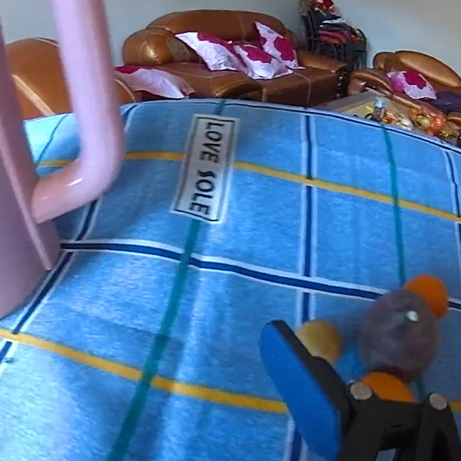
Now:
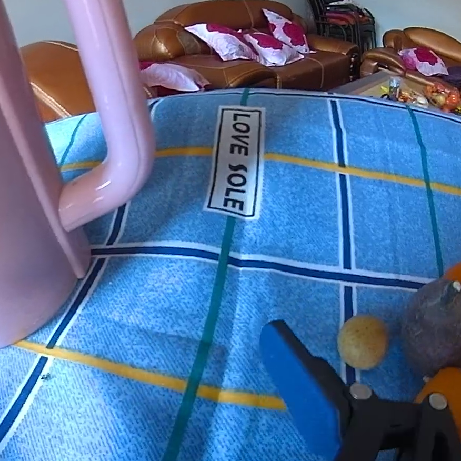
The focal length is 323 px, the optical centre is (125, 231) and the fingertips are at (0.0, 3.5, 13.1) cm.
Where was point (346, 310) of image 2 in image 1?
[302, 315]
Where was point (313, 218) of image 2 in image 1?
[276, 225]
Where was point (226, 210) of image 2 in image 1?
[192, 214]
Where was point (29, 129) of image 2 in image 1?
[9, 125]
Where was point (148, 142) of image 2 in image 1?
[119, 144]
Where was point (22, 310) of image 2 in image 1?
out of view
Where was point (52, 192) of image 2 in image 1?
[26, 186]
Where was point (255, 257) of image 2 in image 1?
[216, 259]
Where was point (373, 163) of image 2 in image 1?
[342, 178]
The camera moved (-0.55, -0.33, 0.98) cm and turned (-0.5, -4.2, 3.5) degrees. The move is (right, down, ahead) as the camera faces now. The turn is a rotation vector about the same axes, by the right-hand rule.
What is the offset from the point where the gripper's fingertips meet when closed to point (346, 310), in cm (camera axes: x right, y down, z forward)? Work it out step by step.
Match in image 1: (302, 315)
Lens distortion: too large to triangulate
Estimated depth ~ 13.9 cm
Right of the camera ~ 11.8 cm
Down from the camera ~ 4.2 cm
From the fingertips = (right, down, depth) - fingertips = (11.8, 4.2, 13.9) - (0.0, 3.5, 13.1) = (11.8, 0.7, 0.8) cm
Between the fingers? no
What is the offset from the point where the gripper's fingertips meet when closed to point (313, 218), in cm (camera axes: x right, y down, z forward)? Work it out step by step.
Match in image 1: (276, 225)
Lens distortion: too large to triangulate
Estimated depth ~ 17.4 cm
Right of the camera ~ 11.5 cm
Down from the camera ~ -0.8 cm
From the fingertips = (right, down, depth) - fingertips = (11.5, -0.8, 17.4) - (0.0, 3.5, 13.1) = (11.5, -4.3, 4.3) cm
Between the fingers? no
